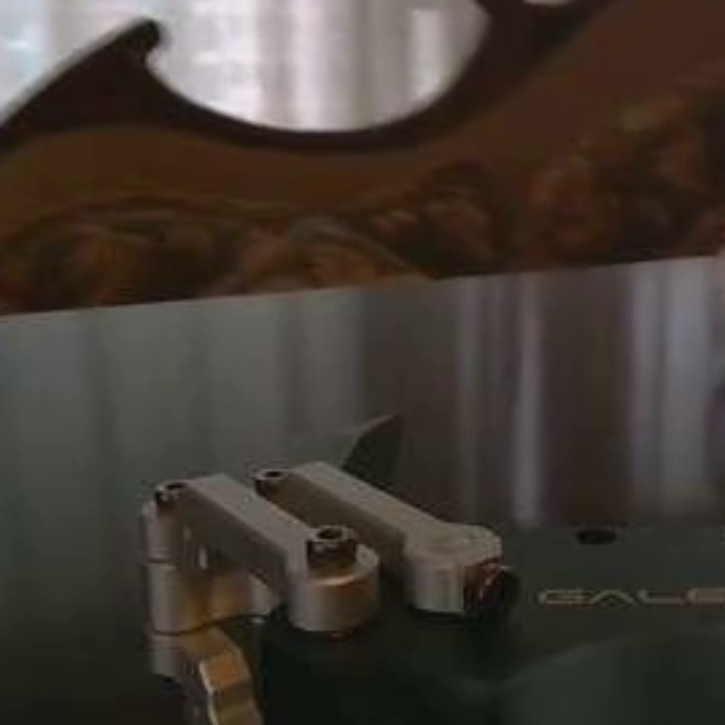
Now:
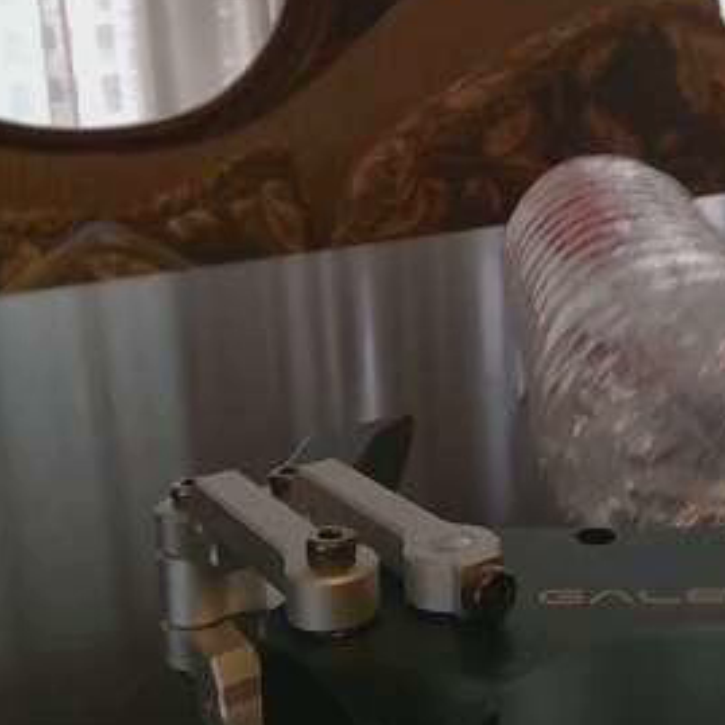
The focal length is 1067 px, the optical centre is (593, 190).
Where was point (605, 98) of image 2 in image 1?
out of view
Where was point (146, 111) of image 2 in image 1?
[353, 113]
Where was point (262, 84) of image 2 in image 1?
[459, 100]
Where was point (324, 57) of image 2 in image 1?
[514, 76]
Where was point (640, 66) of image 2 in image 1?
out of view
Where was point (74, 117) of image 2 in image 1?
[286, 115]
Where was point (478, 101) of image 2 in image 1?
[652, 124]
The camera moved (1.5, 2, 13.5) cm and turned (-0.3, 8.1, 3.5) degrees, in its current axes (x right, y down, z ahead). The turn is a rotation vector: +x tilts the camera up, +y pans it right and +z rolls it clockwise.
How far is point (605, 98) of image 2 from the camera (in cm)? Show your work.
Match in image 1: out of view, so can't triangulate
Depth ≈ 161.1 cm
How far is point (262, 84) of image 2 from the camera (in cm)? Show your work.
Match in image 1: (459, 100)
Lens distortion: small
Corrected for the turn = (459, 100) rotated by (0.3, -8.1, -3.5) degrees = (296, 105)
Shift in x = 296 - 262 = 34 px
Pixels from centre = 296 - 593 = -297 px
Depth = (focal length · move right - pixels from centre · move ahead) / shift = (1067 · 1.5 - (-297) · 13.5) / 34 = (1600.5 - (-4009.5)) / 34 = 5610 / 34 = 165.0 cm
